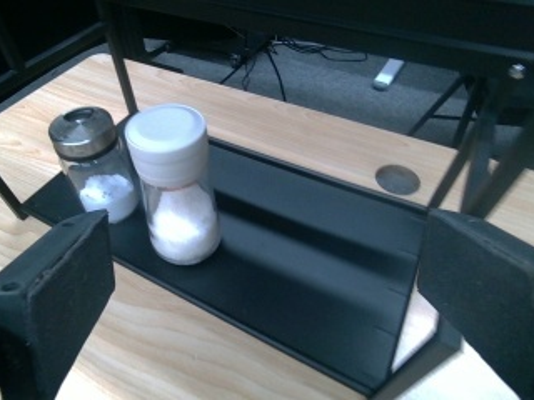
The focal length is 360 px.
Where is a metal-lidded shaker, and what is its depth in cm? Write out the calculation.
Position in the image: (90, 164)
Edge pixels: (75, 108), (118, 221)
Span in the image = √((118 − 75)² + (221 − 108)²) = 121 px
True span ≈ 11.3 cm
Depth = focal length × true span / span in the image = 360 × 11.3 / 121 = 33.6 cm
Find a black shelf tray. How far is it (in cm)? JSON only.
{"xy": [309, 250], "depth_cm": 33.8}
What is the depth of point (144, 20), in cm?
173.4
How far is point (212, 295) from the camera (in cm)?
31.2
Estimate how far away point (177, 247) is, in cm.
31.1
